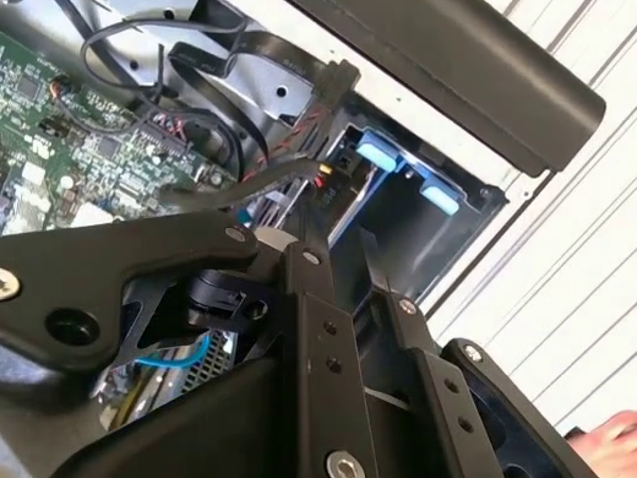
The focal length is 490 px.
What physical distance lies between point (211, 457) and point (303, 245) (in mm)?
68

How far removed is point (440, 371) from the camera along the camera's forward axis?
3.79 inches

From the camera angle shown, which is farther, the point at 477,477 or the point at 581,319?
the point at 581,319

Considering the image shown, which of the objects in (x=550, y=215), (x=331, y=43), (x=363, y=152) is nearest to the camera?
(x=331, y=43)

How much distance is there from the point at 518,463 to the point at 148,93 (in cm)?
29.8

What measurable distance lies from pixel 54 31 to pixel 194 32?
14.3cm

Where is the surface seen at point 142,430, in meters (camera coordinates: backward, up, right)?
(-0.065, -0.026, -0.024)

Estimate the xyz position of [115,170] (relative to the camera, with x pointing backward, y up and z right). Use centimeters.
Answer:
(-33.1, 4.6, -13.9)

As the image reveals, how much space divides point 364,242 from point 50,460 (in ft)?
0.348

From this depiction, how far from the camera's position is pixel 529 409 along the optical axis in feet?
0.341

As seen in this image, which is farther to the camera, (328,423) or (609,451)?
(609,451)

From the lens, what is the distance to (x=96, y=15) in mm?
303

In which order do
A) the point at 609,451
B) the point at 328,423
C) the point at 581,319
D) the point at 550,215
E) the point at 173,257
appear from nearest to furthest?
the point at 328,423 < the point at 173,257 < the point at 550,215 < the point at 581,319 < the point at 609,451

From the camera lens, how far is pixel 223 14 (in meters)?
0.221

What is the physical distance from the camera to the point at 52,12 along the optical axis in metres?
0.306

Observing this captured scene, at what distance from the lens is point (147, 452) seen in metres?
0.062

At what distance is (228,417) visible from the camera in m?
0.073

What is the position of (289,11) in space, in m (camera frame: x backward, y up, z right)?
(-0.160, 0.074, -0.009)

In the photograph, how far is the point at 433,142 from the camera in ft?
0.581

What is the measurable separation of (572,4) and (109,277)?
335 millimetres

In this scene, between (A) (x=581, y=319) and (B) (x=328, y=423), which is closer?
(B) (x=328, y=423)

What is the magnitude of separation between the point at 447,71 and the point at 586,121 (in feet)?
0.180

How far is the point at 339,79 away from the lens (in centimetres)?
13.4
